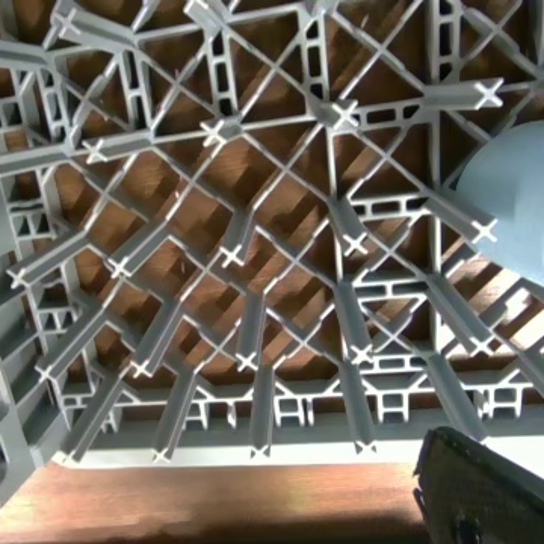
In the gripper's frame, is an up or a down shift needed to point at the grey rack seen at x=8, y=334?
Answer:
down
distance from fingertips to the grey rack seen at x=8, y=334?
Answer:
25.6 cm
